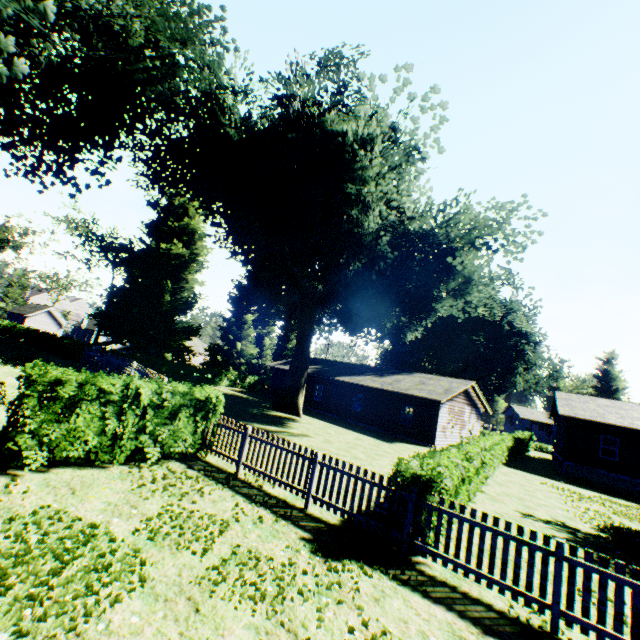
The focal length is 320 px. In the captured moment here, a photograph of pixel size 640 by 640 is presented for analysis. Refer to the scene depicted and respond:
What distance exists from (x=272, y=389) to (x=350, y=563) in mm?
32685

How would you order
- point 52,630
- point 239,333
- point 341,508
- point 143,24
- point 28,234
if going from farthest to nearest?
point 28,234 → point 239,333 → point 143,24 → point 341,508 → point 52,630

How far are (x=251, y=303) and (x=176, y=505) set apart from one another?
23.7 metres

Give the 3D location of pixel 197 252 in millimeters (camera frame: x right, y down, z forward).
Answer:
(-15719, -8662, 41062)

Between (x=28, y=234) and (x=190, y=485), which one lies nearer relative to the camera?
(x=190, y=485)

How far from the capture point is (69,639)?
11.0 feet

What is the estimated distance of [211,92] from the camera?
60.3 ft

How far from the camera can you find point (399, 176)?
1992 cm

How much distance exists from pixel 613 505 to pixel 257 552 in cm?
2094

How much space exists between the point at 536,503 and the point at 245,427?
13.1 meters

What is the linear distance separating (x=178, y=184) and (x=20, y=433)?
618 inches

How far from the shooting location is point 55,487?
641 cm

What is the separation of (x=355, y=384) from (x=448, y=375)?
22.0 meters

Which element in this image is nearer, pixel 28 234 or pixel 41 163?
pixel 41 163

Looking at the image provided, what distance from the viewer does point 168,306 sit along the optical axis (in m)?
38.3

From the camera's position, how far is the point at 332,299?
25.1 metres

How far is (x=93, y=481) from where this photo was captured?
23.0ft

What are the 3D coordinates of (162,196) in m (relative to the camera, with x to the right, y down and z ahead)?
(-10.17, -7.97, 20.66)

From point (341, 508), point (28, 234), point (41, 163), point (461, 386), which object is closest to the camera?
point (341, 508)

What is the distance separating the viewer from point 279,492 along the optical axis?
8.70 meters

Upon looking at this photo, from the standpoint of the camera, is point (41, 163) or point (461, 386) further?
point (461, 386)

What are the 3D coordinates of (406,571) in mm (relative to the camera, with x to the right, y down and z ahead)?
(1649, 4795, 6102)

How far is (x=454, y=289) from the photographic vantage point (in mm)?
20891
